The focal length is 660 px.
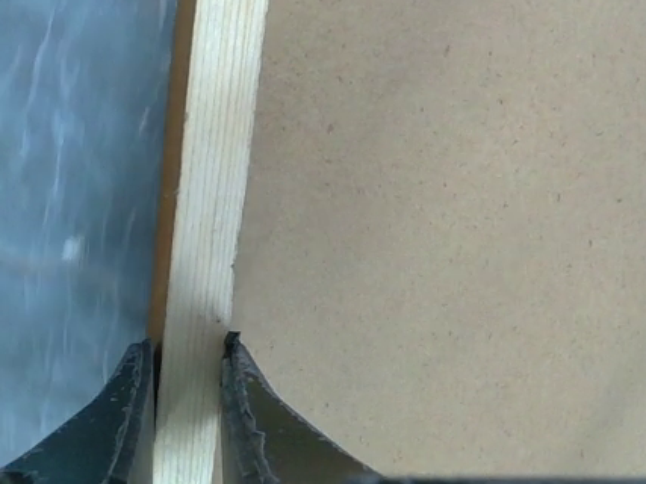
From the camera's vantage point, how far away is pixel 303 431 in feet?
0.305

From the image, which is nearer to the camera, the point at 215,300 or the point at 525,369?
the point at 215,300

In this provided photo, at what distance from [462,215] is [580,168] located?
3.6 cm

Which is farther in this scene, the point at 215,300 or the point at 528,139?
the point at 528,139

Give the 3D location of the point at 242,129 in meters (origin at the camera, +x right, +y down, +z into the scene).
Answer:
(-0.019, -0.025, 0.149)

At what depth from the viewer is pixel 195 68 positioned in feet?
0.461

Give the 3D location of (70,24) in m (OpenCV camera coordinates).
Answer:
(-0.054, -0.047, 0.135)

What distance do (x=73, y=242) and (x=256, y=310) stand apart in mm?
48

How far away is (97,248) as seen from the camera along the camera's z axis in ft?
0.476

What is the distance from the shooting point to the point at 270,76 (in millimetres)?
153

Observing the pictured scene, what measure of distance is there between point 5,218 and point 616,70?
16.0 cm

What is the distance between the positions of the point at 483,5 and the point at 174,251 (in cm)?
9.6

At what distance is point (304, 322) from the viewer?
0.555 ft

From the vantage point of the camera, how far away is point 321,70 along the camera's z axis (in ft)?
0.519

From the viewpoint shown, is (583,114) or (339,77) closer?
(339,77)

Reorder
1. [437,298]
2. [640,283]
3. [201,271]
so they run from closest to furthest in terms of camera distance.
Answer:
[201,271], [437,298], [640,283]

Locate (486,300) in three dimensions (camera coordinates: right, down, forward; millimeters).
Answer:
(43, 16, 190)

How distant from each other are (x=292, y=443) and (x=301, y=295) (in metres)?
0.082

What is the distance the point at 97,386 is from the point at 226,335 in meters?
0.034

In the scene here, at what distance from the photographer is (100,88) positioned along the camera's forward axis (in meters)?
0.140

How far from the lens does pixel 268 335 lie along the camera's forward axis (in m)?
0.166

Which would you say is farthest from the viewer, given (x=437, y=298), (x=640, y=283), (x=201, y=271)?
(x=640, y=283)

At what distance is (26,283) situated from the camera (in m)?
0.139
